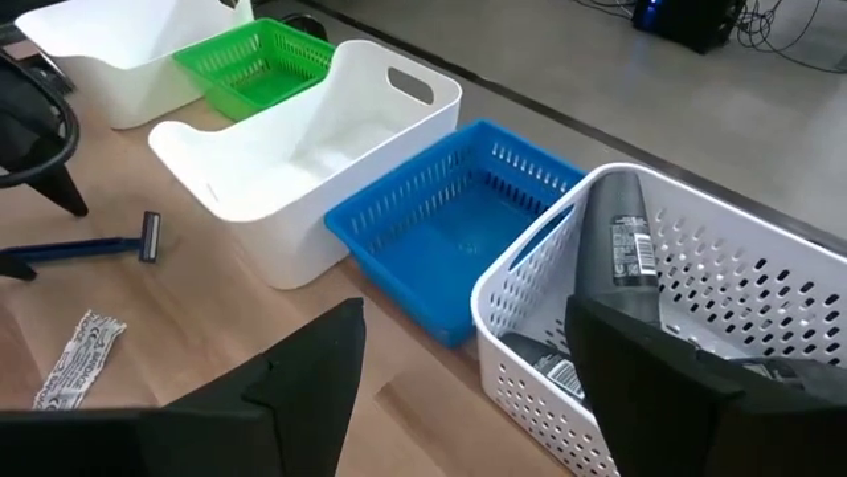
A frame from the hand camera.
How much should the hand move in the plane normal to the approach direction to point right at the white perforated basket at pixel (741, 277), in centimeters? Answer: Right 16.1 centimetres, down 4.8 centimetres
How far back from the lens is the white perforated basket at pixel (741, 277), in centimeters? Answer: About 23.7 centimetres
